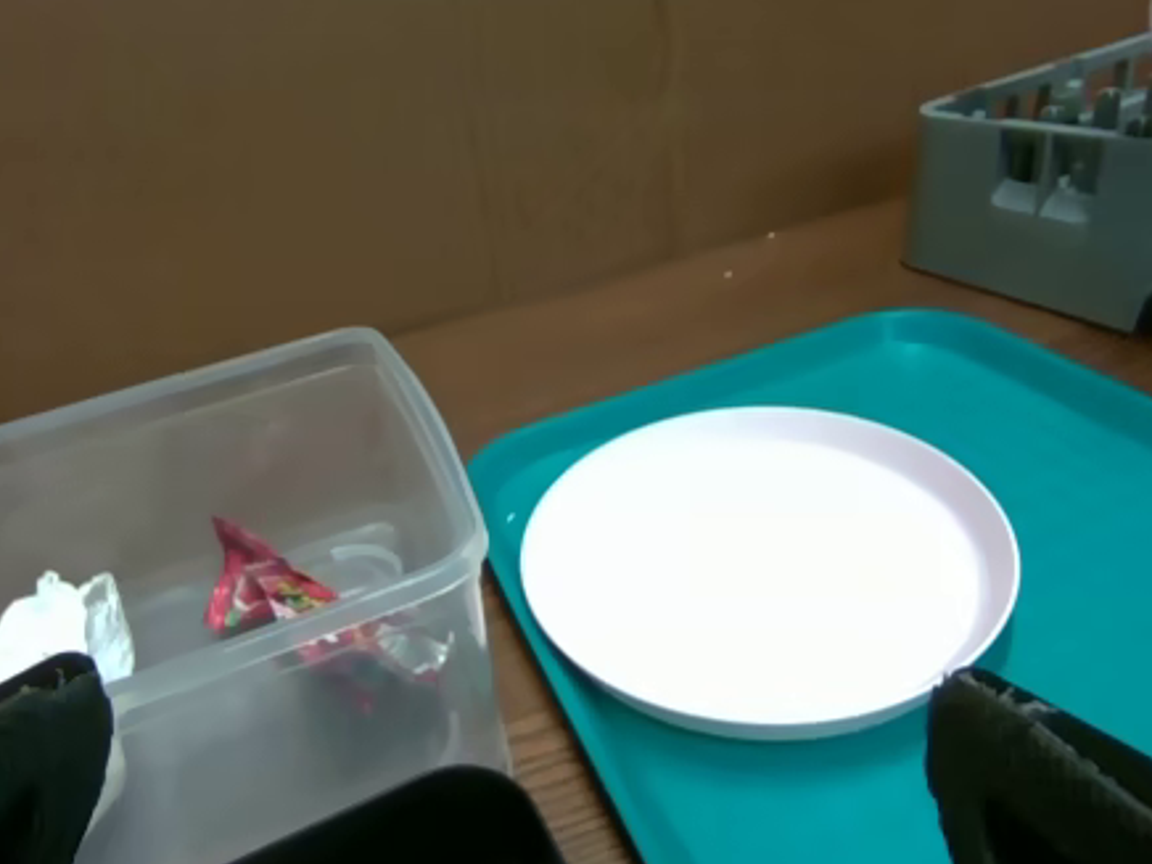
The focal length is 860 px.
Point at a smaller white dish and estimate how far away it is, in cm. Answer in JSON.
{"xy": [770, 553], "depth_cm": 35.0}
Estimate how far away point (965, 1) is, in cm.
65.0
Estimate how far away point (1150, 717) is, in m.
0.263
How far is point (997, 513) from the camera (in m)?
0.323
